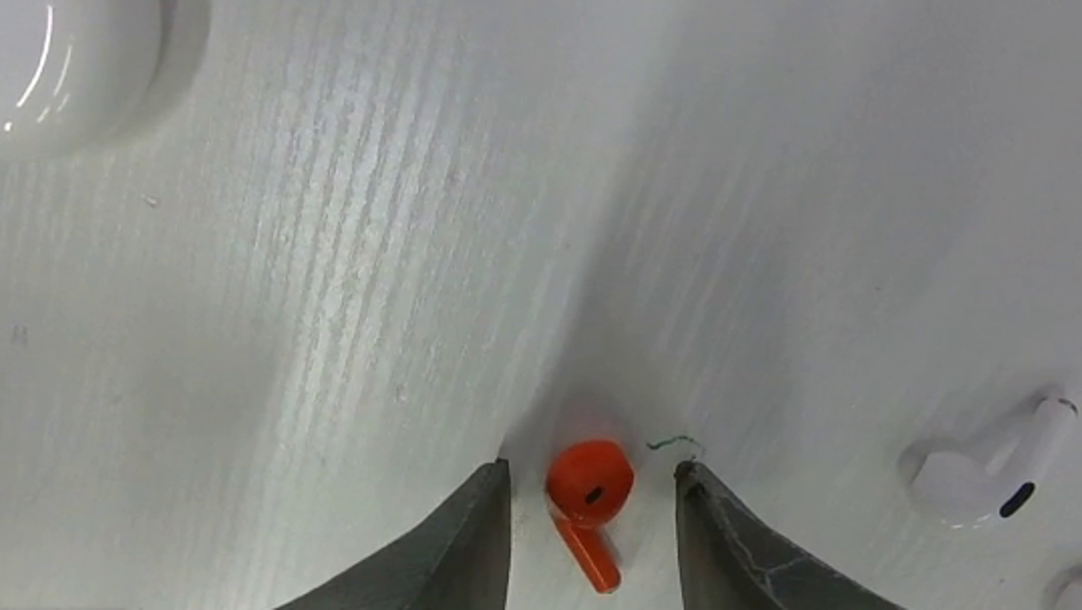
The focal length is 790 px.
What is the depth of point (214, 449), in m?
0.152
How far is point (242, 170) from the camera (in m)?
0.133
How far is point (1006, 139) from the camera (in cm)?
12.7
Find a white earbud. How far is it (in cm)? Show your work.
Position in the image: (962, 488)
Edge pixels: (924, 506), (1064, 440)
Size in pixels = √((1064 - 924)² + (506 - 440)²) = 155 px
Physical size ≈ 2.7 cm
Distance = focal length · physical size / size in pixels = 790 · 2.7 / 155 = 13.8 cm
